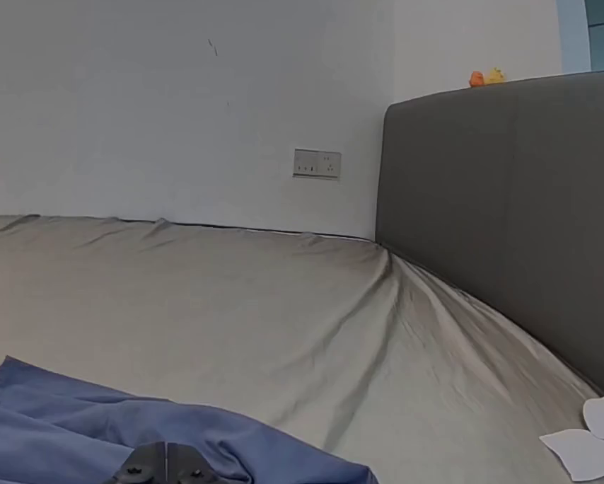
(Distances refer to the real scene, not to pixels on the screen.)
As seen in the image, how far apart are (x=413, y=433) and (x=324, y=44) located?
135.8cm

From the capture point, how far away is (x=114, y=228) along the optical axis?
1.203m

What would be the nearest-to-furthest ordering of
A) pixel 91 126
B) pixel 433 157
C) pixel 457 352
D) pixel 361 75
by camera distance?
pixel 457 352, pixel 433 157, pixel 91 126, pixel 361 75

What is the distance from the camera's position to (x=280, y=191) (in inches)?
58.73

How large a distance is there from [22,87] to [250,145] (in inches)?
35.05

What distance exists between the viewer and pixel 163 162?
1.364 metres

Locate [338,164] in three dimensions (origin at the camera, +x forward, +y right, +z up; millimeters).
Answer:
(1521, 145, 289)

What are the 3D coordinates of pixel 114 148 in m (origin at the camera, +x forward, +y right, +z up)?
(1.309, -0.652, 0.350)

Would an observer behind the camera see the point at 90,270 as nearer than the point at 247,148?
Yes

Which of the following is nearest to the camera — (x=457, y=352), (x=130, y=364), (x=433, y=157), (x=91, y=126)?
(x=130, y=364)

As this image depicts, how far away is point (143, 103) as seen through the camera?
1.301 m

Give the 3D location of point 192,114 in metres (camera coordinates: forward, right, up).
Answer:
(1.354, -0.369, 0.461)

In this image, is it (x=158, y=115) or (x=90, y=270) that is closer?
(x=90, y=270)

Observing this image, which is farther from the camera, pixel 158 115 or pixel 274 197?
pixel 274 197

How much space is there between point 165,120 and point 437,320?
3.593 feet

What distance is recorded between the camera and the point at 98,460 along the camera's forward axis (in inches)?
10.44

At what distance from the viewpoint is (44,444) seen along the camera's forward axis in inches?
10.56

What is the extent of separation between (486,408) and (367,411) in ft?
0.580

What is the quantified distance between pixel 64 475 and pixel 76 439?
3.9 centimetres

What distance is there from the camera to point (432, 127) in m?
1.148

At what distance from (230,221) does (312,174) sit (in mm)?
354

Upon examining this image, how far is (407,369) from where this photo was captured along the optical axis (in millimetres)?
577

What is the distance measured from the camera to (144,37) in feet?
4.101
